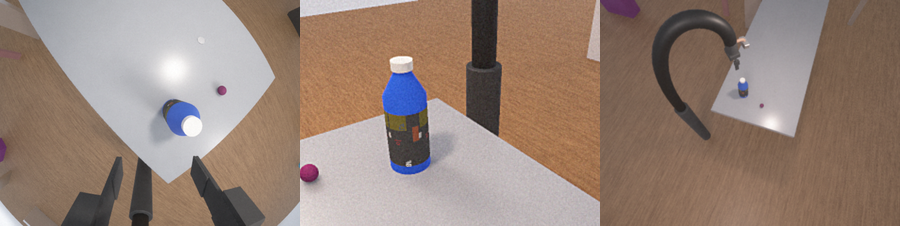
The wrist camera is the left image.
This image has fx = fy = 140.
Prompt: Estimate, in the real 3D scene, the distance from the ball at 221,90 to the bottle at 179,115.
[A] 10.0 centimetres
[B] 19.0 centimetres
Response: [B]

Prompt: Checking: how far is pixel 131,48 from my camera right now?
[A] 67.1 centimetres
[B] 33.3 centimetres
Response: [B]

Prompt: 85 centimetres — is pixel 178,85 closer than that to the camera?
[A] Yes
[B] No
Response: [A]

Prompt: For this image, determine the depth of pixel 90,91.
[A] 72.6 centimetres
[B] 35.1 centimetres
Response: [B]

